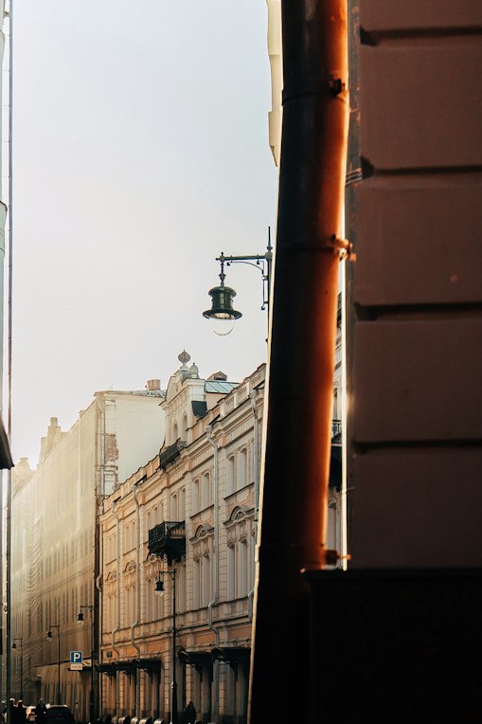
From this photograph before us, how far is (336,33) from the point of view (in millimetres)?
6140

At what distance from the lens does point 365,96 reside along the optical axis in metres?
5.73

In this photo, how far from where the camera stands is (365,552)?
5.47 m

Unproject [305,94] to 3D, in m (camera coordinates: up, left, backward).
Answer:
(1.02, -0.24, -6.07)

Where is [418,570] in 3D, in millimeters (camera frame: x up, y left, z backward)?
(-671, -572, -4990)

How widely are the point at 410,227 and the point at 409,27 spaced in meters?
0.74

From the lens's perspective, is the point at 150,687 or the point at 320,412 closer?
the point at 320,412

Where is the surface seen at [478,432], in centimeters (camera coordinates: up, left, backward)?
(-25, -83, -550)

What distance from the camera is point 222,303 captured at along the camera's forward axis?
26250mm

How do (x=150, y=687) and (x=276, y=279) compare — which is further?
(x=150, y=687)

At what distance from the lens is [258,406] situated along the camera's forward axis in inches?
2054

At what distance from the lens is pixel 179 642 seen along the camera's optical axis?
2565 inches

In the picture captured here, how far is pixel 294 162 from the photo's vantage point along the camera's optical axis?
19.7 ft

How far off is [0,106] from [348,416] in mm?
45548

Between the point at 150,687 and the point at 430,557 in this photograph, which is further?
the point at 150,687

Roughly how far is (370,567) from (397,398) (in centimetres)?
61

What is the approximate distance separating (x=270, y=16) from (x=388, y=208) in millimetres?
6485

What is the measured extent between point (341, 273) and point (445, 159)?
0.94 meters

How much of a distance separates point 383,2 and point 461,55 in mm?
342

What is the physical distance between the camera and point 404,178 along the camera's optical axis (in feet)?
18.7

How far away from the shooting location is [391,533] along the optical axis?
5458 mm
